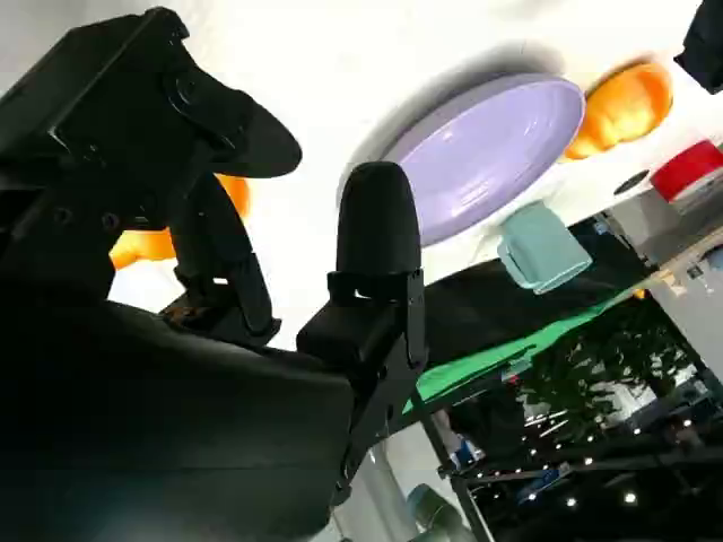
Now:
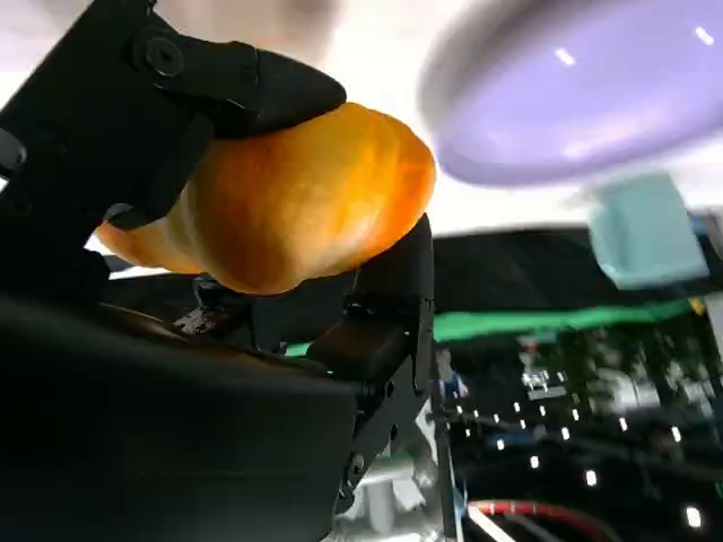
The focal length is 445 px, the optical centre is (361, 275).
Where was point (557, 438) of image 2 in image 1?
[582, 469]
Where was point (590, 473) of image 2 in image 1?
[628, 493]
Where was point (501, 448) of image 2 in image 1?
[533, 499]
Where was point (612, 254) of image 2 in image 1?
[524, 271]
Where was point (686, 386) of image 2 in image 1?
[674, 375]
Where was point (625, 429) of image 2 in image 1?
[638, 433]
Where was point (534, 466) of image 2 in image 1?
[572, 504]
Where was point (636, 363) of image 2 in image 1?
[622, 368]
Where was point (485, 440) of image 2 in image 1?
[516, 499]
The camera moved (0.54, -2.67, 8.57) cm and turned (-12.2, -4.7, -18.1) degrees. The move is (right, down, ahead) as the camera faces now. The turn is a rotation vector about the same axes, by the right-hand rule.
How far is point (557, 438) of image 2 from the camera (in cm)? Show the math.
Match in image 1: (582, 469)
Lens distortion: small
Corrected for the turn = (582, 469) rotated by (12.2, 4.7, 18.1) degrees = (554, 431)
Parallax in y = 431 - 438 = -7 px, too small to triangulate
Estimated depth ≈ 412.4 cm
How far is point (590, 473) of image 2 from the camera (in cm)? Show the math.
Match in image 1: (628, 493)
Lens distortion: small
Corrected for the turn = (628, 493) rotated by (12.2, 4.7, 18.1) degrees = (587, 465)
Parallax in y = 465 - 473 = -8 px, too small to triangulate
Estimated depth ≈ 392.0 cm
